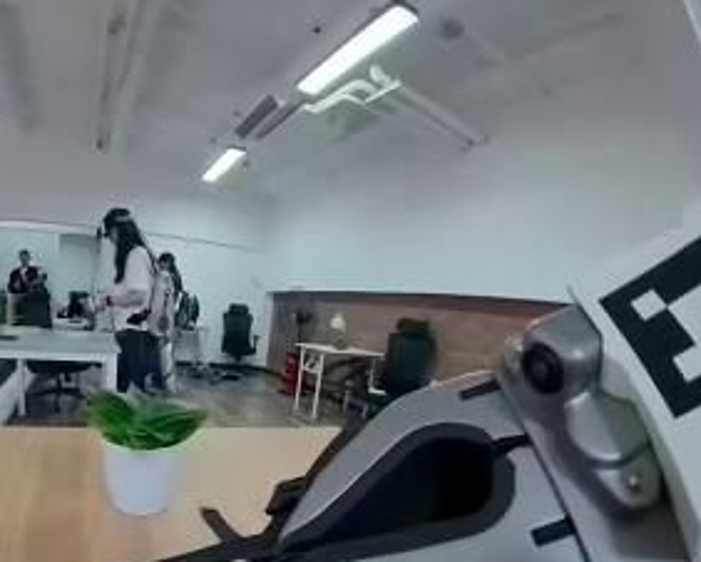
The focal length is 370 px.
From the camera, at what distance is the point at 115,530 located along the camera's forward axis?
0.285 metres

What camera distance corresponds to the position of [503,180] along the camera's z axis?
3.335 meters

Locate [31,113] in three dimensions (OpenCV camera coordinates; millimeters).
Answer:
(-3860, -2563, 3790)

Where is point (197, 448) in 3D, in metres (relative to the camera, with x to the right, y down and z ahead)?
(-0.259, 0.294, 0.578)

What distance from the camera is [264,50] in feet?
11.051

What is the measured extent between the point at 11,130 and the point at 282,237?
4.411 meters

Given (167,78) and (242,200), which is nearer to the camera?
(167,78)

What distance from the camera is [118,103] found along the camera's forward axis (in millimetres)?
3795

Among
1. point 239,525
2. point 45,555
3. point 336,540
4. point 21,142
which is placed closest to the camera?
point 336,540

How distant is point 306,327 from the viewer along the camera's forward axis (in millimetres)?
5106

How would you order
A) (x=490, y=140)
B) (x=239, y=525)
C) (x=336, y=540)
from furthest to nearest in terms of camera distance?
(x=490, y=140) > (x=239, y=525) > (x=336, y=540)

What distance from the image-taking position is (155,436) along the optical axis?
0.328m

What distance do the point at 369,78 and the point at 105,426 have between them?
3062 millimetres

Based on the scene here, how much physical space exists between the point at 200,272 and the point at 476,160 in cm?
403.2

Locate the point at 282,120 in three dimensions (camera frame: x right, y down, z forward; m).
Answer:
(-0.553, -1.497, 3.511)

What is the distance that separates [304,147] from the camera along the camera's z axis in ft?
15.428

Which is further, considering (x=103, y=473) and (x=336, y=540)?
(x=103, y=473)

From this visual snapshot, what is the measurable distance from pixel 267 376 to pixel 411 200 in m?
3.152

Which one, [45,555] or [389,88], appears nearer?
[45,555]

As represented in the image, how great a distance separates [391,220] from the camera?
4.219m

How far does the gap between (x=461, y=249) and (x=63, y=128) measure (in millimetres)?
5253

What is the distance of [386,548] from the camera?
4.22 inches

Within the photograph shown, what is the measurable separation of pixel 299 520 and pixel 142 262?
7.890 feet
